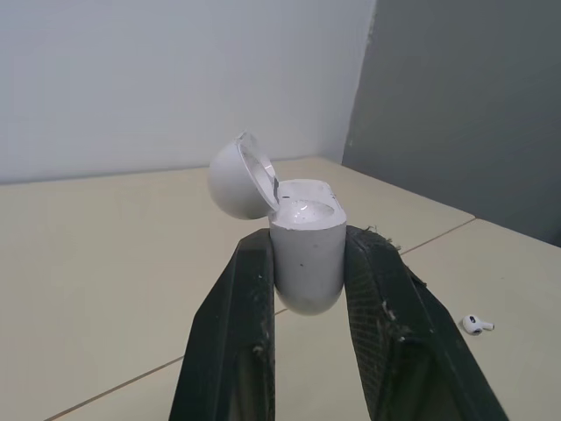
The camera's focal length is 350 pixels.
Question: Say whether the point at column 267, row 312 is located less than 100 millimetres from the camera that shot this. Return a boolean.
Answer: true

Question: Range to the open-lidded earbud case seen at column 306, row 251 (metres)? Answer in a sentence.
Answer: The camera sees the open-lidded earbud case seen at column 306, row 251 at a depth of 0.080 metres.

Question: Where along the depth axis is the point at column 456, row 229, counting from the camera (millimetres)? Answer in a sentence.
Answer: The distance between the lens and the point at column 456, row 229 is 540 millimetres.

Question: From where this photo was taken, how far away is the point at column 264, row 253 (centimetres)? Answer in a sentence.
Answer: From the lens, the point at column 264, row 253 is about 8.0 centimetres away.

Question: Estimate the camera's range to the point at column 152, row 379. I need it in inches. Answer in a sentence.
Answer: Seen from the camera, the point at column 152, row 379 lies at a depth of 8.8 inches.

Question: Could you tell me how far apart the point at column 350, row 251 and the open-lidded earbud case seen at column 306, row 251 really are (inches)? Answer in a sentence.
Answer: The point at column 350, row 251 and the open-lidded earbud case seen at column 306, row 251 are 0.5 inches apart.

